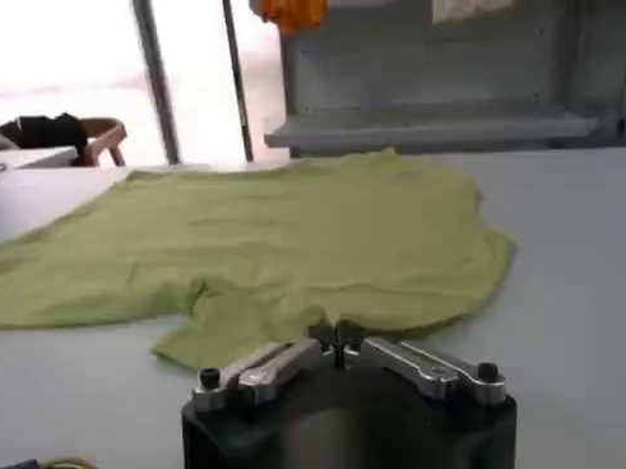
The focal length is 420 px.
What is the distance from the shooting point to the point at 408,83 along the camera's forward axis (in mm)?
1476

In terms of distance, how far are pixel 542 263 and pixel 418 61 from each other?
127.7cm

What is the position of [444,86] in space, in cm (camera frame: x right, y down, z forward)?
(45.5, -51.3, 145.5)

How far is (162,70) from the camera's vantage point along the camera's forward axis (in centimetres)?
191.9

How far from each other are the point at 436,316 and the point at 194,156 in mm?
1934

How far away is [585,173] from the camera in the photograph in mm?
518

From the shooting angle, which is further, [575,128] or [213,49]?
[213,49]

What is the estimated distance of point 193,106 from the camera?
1.947 meters

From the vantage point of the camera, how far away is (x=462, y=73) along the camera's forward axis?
1.425 meters

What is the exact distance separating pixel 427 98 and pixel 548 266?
1.287 metres

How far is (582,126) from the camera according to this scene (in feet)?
3.554

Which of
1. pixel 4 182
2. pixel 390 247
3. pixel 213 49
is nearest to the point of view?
pixel 390 247

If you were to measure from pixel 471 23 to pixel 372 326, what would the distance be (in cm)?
139.5

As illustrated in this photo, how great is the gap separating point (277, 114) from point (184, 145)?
1.710 ft

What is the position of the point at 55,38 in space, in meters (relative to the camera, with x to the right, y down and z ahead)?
(-1.190, -0.903, 1.985)

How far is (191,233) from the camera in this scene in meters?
0.455

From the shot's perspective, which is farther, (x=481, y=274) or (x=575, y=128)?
(x=575, y=128)

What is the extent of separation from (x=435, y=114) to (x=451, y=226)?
1013 mm

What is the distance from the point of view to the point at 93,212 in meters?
0.561

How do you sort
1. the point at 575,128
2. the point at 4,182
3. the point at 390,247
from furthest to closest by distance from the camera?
the point at 575,128, the point at 4,182, the point at 390,247

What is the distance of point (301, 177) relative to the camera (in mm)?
615

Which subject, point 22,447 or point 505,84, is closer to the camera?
point 22,447

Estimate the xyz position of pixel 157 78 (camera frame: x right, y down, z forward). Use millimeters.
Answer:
(-701, -703, 1929)
